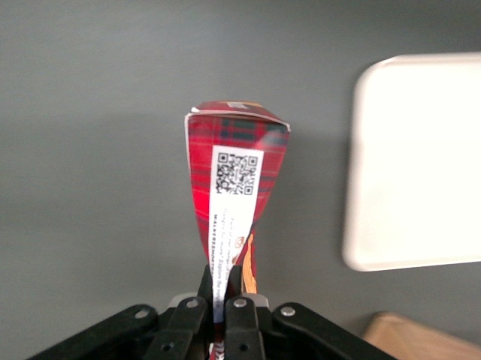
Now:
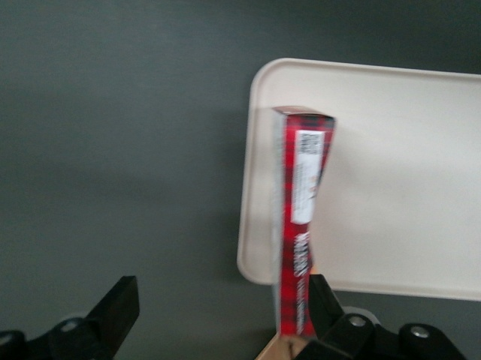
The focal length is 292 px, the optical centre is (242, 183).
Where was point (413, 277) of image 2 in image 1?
out of view
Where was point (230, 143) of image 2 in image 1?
[338, 143]
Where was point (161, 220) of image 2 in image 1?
[274, 227]
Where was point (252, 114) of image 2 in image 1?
[360, 113]
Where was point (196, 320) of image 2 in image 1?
hidden
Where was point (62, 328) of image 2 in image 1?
on the gripper
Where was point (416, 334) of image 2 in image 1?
on the gripper
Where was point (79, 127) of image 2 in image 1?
hidden
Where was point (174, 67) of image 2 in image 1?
[285, 77]
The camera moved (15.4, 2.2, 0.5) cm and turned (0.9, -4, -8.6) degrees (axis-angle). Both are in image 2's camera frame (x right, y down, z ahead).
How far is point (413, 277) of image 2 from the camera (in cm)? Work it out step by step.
In image 1: out of view, so can't triangulate
Estimated depth ~ 36.8 cm
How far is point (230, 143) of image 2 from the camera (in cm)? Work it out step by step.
In image 1: (338, 143)
Lens distortion: small
With the camera's turn undone = (338, 143) rotated by (-0.9, 4, 8.6) degrees = (366, 163)
Parallax in x = 366 - 230 = 136 px
Pixels from centre = 366 - 242 = 124 px
Depth = (focal length * move right - pixels from centre * move ahead) / parallax = (292 * 15.4 - 124 * 0.5) / 136 = (4496.8 - 62) / 136 = 4434.8 / 136 = 32.6 cm
